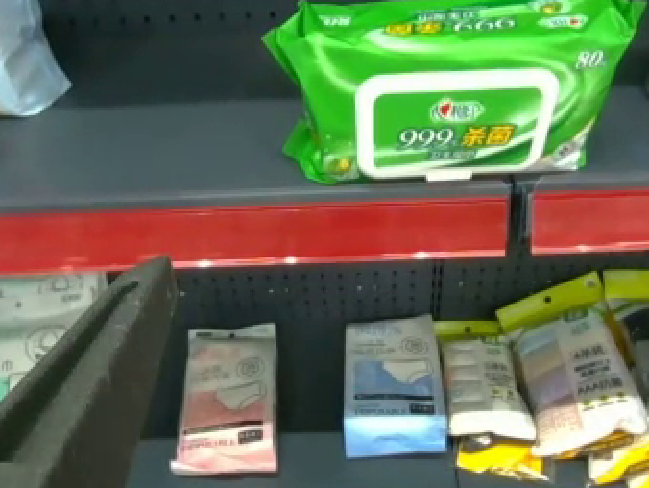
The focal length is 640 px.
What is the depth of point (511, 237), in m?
0.402
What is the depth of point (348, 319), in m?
0.851
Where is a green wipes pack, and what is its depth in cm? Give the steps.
Position in the image: (454, 83)
Edge pixels: (304, 96), (612, 73)
Apparent size = √((612 − 304)² + (96 − 73)²) = 309 px
True size ≈ 16.8 cm
Depth = focal length × true size / apparent size = 640 × 16.8 / 309 = 34.8 cm
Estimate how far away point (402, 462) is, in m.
0.714
